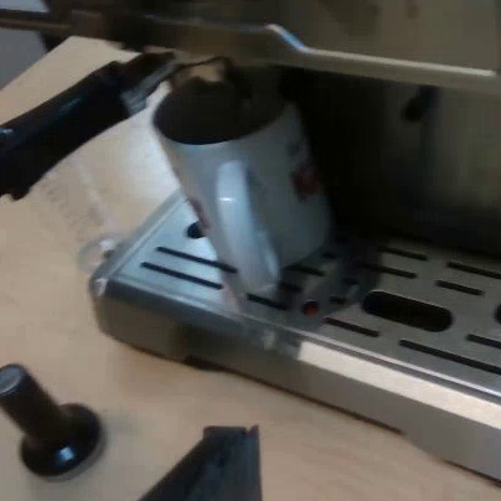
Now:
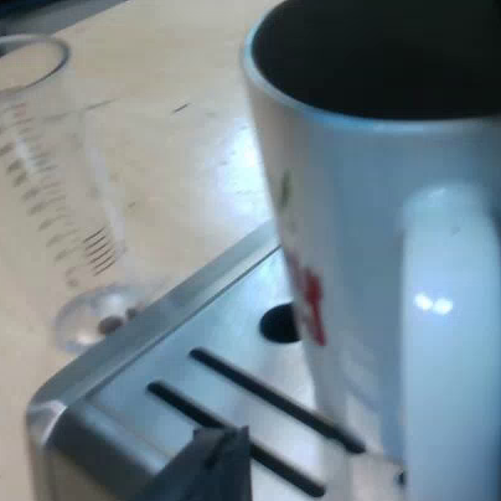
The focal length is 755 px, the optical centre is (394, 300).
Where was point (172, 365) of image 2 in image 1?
[149, 254]
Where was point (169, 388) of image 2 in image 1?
[150, 263]
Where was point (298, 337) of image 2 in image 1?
[204, 234]
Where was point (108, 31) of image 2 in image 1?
[50, 75]
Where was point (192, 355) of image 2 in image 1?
[157, 249]
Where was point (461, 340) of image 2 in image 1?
[238, 206]
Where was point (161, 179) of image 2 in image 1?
[114, 171]
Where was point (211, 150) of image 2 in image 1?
[140, 149]
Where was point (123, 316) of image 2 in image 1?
[114, 248]
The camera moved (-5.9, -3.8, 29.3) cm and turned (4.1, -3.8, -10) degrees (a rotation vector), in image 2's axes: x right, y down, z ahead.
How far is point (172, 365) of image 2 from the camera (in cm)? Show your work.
In image 1: (149, 254)
Lens distortion: small
Without the rotation = (149, 254) rotated by (-4.1, 3.8, 10) degrees = (211, 272)
Disparity in y = 272 − 365 = -93 px
Pixels from centre = 272 − 300 = -28 px
Depth = (focal length × move down − pixels from centre × move ahead) ÷ disparity = (755 × (-3.8) − (-28) × 29.3) ÷ (-93) = (-2869 − (-820.4)) ÷ (-93) = -2048.6 ÷ (-93) = 22.0 cm
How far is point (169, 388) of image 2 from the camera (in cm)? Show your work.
In image 1: (150, 263)
Lens distortion: small
Without the rotation = (150, 263) rotated by (-4.1, 3.8, 10) degrees = (210, 280)
Disparity in y = 280 − 388 = -108 px
Pixels from centre = 280 − 300 = -20 px
Depth = (focal length × move down − pixels from centre × move ahead) ÷ disparity = (755 × (-3.8) − (-20) × 29.3) ÷ (-108) = (-2869 − (-586)) ÷ (-108) = -2283 ÷ (-108) = 21.1 cm
